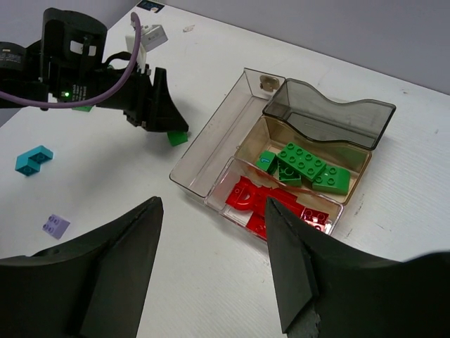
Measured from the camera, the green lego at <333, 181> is 0.370 m away.
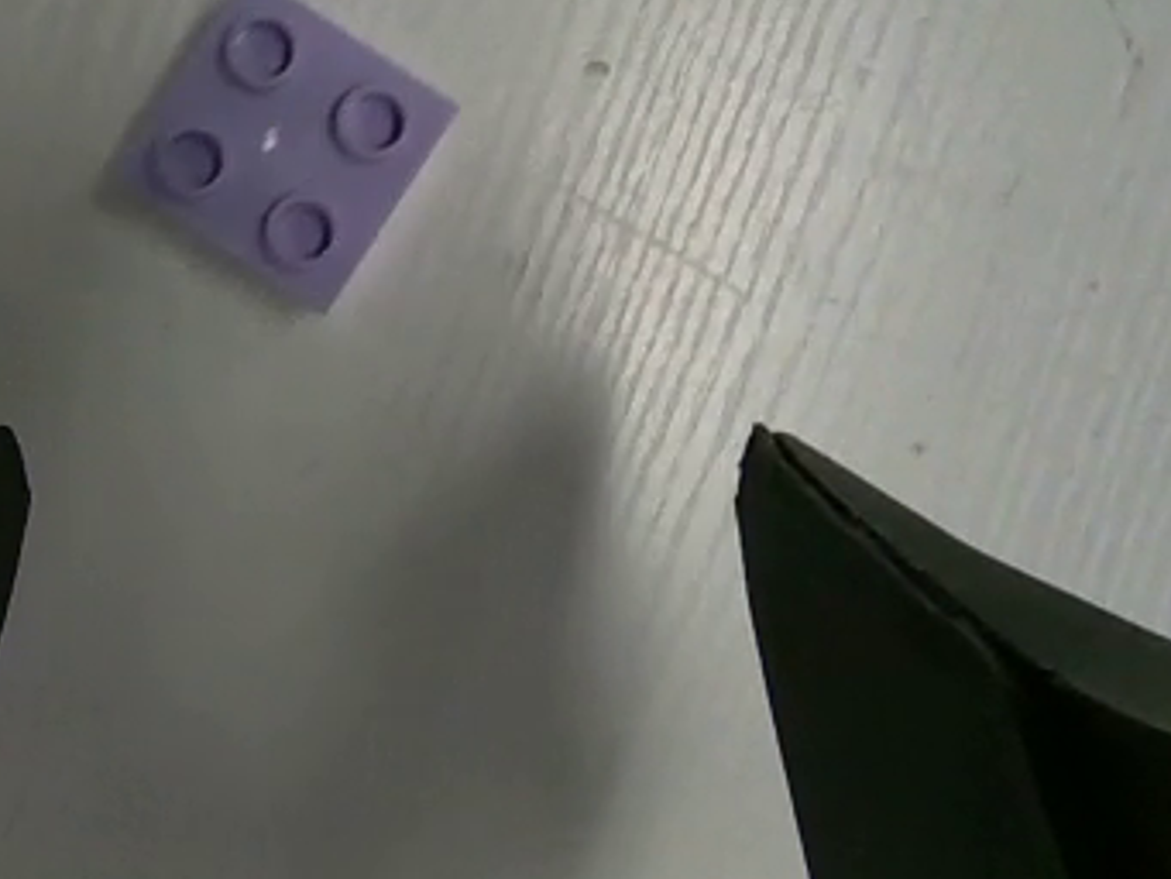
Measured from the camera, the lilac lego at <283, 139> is 0.167 m away.
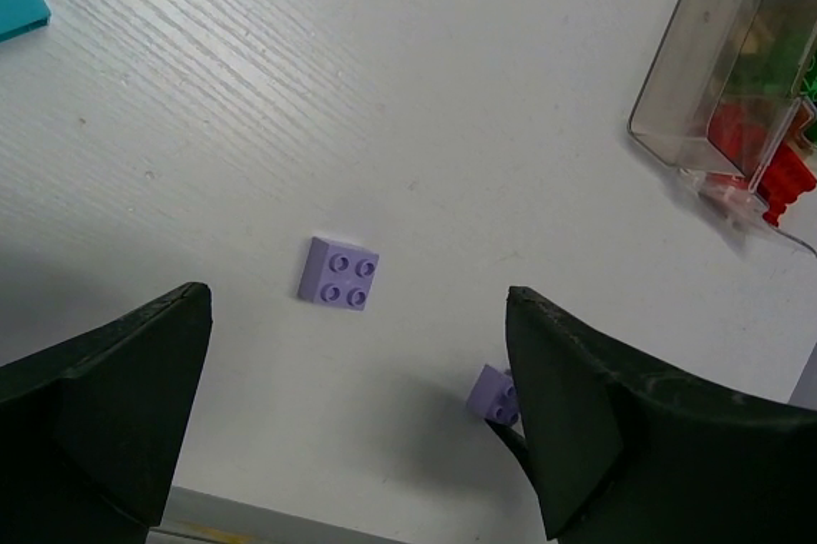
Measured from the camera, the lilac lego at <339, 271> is 0.284 m away.
